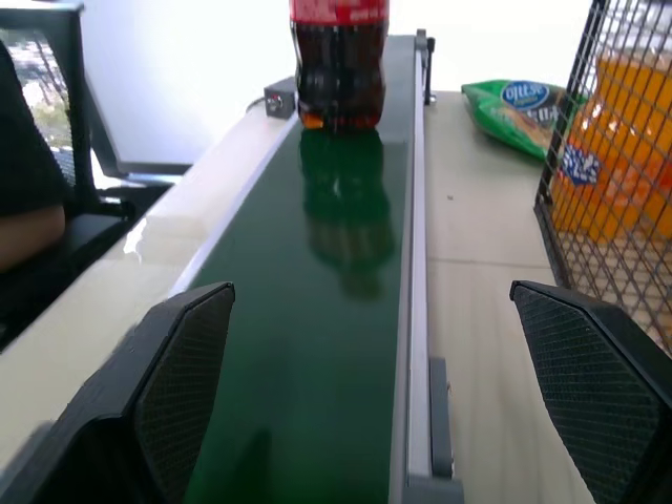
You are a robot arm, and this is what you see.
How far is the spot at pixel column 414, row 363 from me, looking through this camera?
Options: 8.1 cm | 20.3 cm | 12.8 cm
12.8 cm
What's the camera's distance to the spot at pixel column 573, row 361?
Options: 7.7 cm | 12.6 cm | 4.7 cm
7.7 cm
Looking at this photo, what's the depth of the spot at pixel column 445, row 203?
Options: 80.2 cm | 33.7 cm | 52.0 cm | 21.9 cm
33.7 cm
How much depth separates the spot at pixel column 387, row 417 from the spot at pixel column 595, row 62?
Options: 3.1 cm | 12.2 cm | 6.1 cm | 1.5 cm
12.2 cm
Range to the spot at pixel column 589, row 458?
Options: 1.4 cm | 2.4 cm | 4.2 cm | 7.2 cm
7.2 cm
